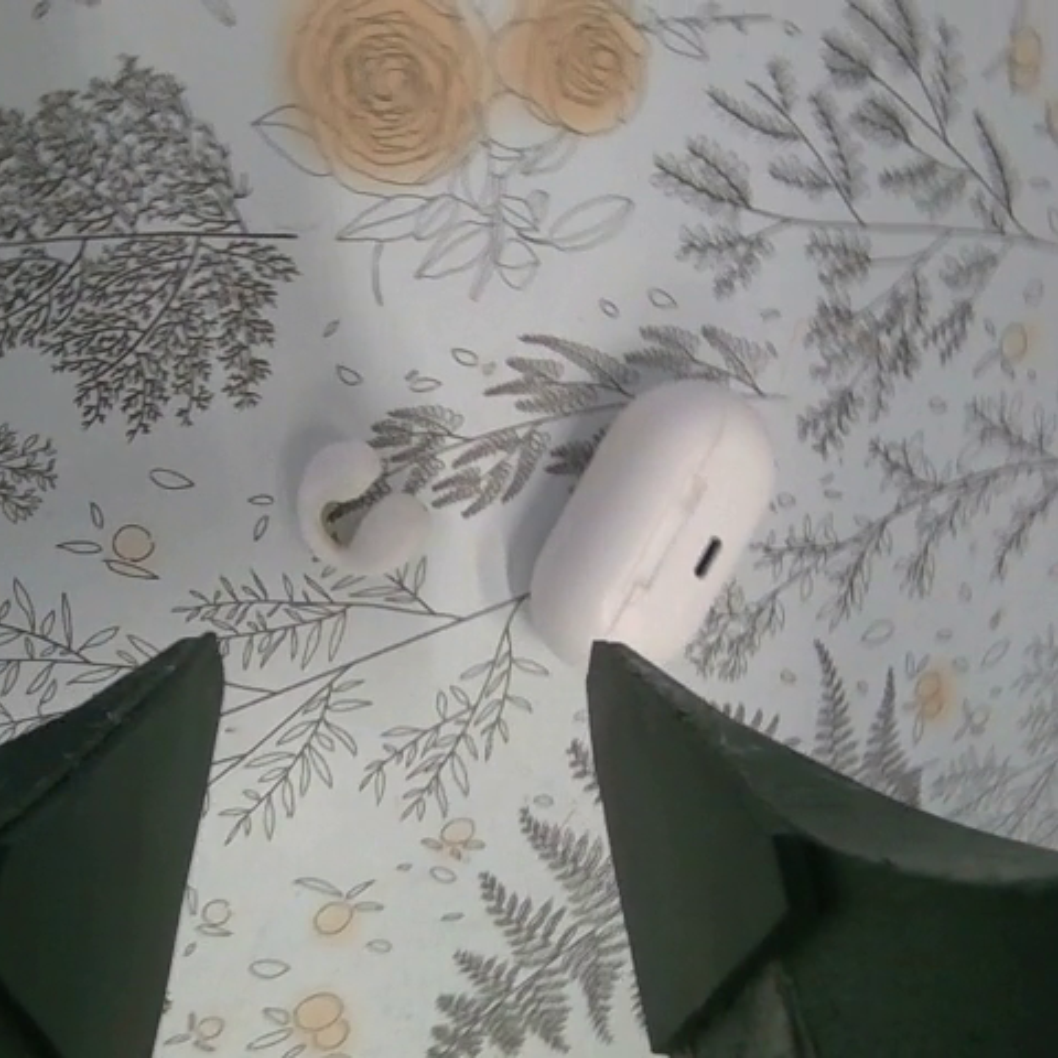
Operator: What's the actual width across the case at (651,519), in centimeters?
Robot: 3.8
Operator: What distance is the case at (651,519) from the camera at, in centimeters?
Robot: 19.1
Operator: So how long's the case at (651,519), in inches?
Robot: 2.5
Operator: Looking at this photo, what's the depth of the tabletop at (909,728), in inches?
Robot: 10.3
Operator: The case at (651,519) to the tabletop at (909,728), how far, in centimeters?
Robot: 12.7
